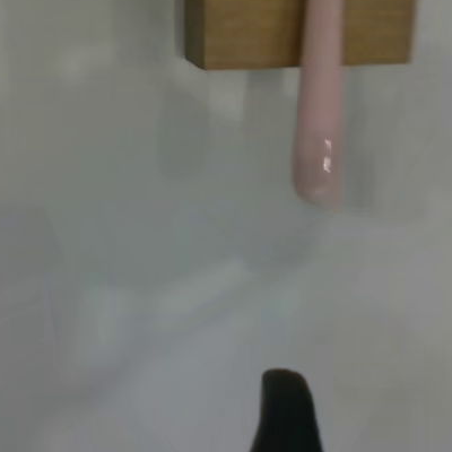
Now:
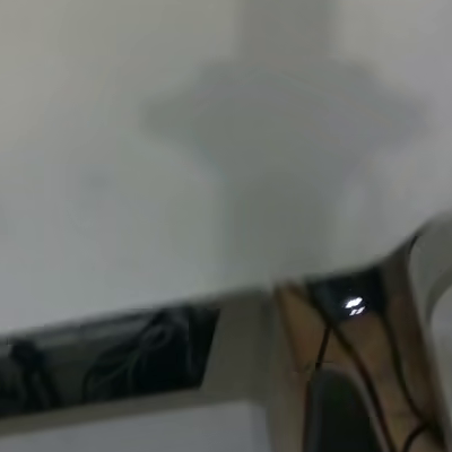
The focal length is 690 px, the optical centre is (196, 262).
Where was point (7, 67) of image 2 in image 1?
out of view
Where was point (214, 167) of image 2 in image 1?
out of view
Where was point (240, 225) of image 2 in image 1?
out of view
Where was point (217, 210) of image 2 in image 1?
out of view
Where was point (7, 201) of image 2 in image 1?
out of view
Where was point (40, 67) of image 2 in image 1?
out of view
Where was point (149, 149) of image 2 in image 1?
out of view
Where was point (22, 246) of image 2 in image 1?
out of view
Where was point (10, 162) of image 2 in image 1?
out of view
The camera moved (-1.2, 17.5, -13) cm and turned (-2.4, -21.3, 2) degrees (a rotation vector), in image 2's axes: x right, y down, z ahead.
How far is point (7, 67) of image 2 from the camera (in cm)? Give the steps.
Same point in image 1: out of view, so can't triangulate
Depth by eye: about 43.3 cm
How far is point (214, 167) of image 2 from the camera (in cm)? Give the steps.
Same point in image 1: out of view, so can't triangulate
Depth by eye: about 44.0 cm
